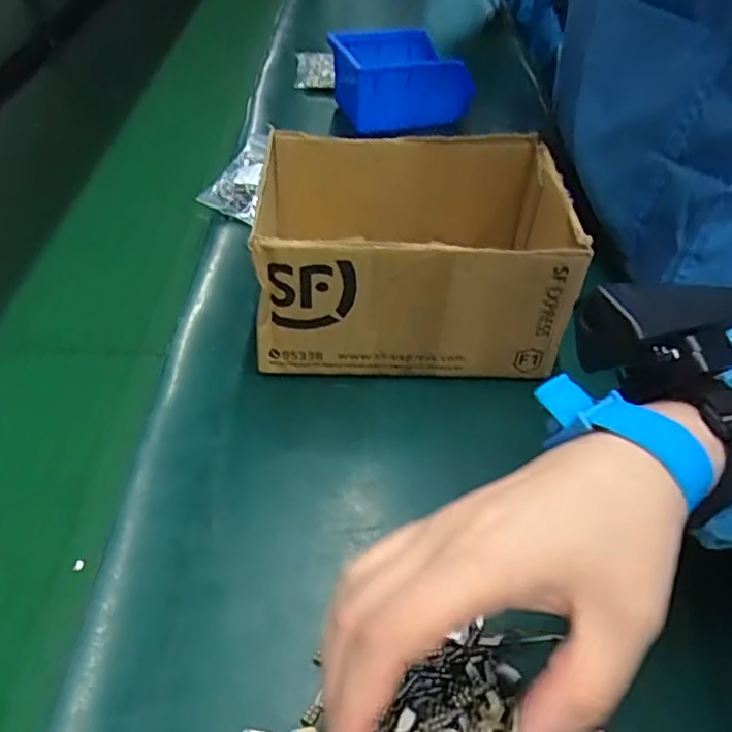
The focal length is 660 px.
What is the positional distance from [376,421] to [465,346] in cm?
7.5

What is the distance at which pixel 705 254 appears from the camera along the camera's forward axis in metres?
0.515

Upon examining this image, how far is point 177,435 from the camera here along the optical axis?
396 mm

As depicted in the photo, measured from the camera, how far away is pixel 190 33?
134.0 cm

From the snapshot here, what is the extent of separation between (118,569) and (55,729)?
0.075m

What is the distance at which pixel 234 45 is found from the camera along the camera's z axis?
4.154 feet

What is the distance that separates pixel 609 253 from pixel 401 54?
0.362 m

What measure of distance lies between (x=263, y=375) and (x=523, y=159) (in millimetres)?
252

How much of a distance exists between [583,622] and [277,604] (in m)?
0.166

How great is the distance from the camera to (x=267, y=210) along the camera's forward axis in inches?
20.98

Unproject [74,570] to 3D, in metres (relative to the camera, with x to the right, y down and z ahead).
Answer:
(-0.154, 0.108, 0.343)

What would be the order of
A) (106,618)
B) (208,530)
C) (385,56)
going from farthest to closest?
1. (385,56)
2. (208,530)
3. (106,618)

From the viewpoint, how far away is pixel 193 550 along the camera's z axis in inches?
13.29

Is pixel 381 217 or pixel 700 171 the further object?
pixel 381 217

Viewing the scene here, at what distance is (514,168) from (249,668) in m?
0.392

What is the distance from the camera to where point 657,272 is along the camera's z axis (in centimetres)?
52.8

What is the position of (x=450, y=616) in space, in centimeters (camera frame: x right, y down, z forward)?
(2.6, 7.7, 20.2)

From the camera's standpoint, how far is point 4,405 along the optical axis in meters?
0.447

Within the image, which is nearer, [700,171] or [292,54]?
[700,171]

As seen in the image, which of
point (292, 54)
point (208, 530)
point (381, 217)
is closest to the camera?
point (208, 530)

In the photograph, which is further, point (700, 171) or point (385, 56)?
point (385, 56)

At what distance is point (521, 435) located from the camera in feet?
1.350

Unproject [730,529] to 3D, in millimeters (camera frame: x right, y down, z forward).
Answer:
(154, 69, 280)
